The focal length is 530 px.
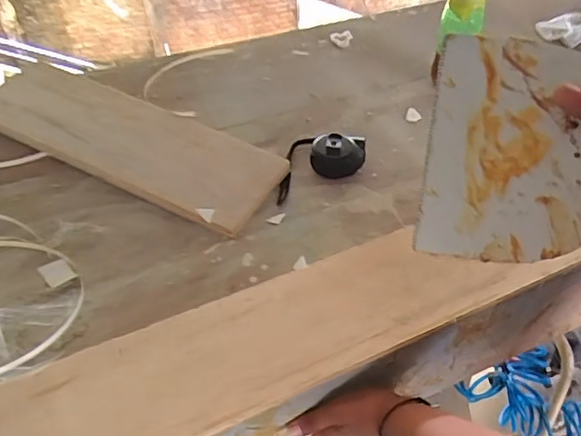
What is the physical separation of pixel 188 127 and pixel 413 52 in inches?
15.86

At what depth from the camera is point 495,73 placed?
1.169 ft

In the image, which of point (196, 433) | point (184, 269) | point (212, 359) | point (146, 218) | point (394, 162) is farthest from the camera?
point (394, 162)

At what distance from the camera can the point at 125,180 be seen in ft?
2.186

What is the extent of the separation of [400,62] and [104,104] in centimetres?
45.0

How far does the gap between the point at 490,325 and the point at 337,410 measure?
201mm

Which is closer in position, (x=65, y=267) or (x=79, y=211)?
(x=65, y=267)

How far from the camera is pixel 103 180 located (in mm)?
671

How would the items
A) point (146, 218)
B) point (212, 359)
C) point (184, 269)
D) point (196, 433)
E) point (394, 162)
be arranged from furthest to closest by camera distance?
1. point (394, 162)
2. point (146, 218)
3. point (184, 269)
4. point (212, 359)
5. point (196, 433)

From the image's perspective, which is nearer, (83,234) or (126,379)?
(126,379)

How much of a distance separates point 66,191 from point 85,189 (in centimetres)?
2.1

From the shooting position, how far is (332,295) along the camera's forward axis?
1.731ft

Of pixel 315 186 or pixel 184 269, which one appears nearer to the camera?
pixel 184 269

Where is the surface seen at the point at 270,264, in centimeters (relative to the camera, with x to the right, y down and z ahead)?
(-2.0, 5.1, 57.6)

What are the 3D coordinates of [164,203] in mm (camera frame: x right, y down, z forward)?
(-148, -16, 644)

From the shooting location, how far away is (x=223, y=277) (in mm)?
565

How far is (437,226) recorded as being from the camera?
0.348 metres

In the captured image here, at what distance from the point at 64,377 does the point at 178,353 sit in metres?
0.101

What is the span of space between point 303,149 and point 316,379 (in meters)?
0.342

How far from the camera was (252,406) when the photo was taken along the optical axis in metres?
0.444

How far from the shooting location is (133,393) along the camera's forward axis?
458mm

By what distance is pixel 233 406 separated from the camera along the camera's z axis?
44.3 centimetres

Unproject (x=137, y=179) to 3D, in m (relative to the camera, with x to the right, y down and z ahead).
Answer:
(-0.183, -0.044, 0.662)
